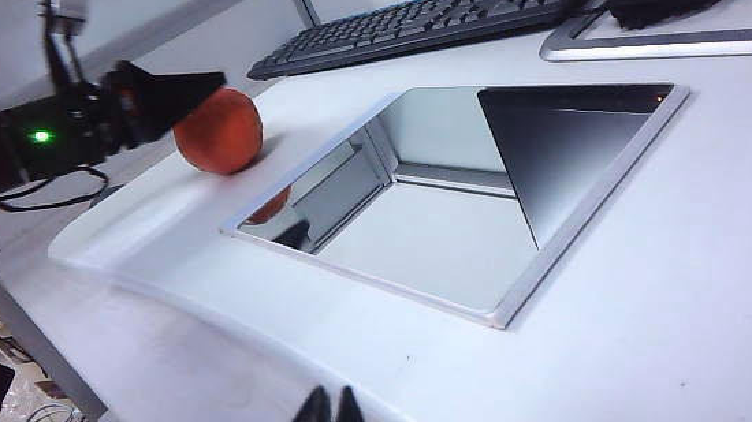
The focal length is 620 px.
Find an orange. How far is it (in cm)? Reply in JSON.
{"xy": [216, 131], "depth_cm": 52.6}
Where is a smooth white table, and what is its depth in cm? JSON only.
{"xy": [659, 284], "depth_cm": 25.0}
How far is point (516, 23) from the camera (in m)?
0.552
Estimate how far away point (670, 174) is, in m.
0.307
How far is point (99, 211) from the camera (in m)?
0.611
